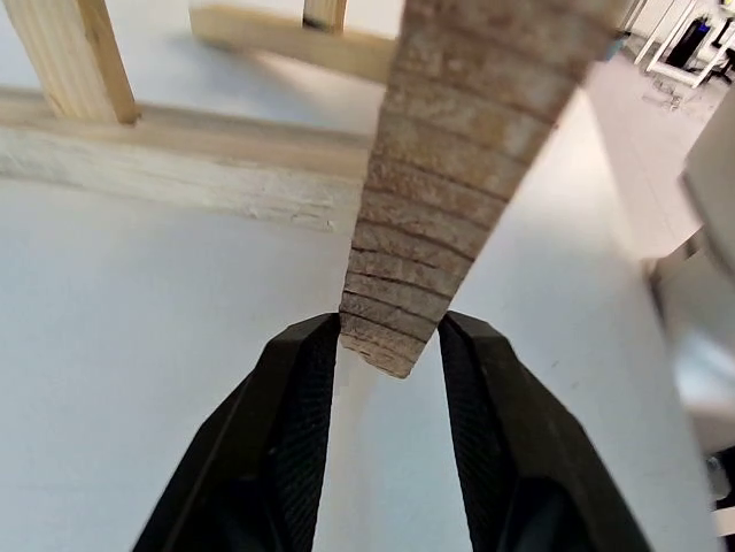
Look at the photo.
| the surface at (498, 21) z distance from camera (centimetres) | 4.3 |
| depth to the surface at (392, 170) (centimetres) | 6.3 |
| deeper of the surface at (98, 106) and the surface at (718, 304) | surface at (718, 304) |
| distance from camera to the surface at (708, 294) (centimetres) | 16.7 |
| the surface at (288, 227) to the surface at (98, 106) straight line (centimetres) | 8.7 |
| the surface at (167, 123) depth value (centimetres) | 15.5 |
